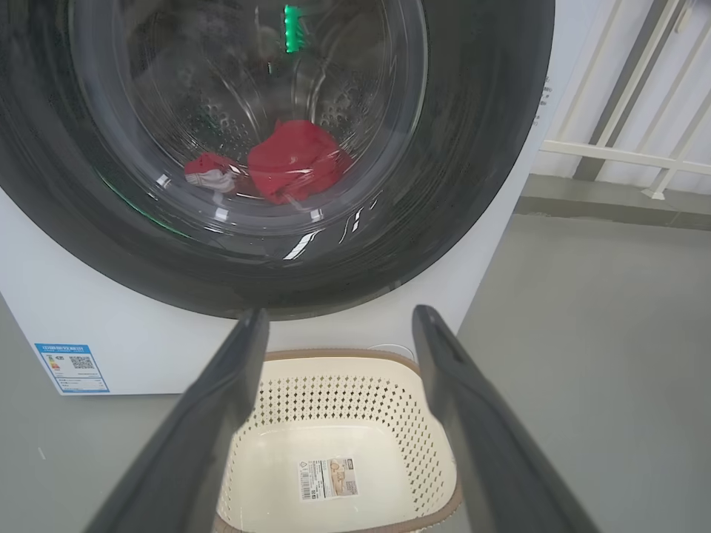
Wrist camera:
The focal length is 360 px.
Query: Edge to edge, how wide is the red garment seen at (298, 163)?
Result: Approx. 11.2 cm.
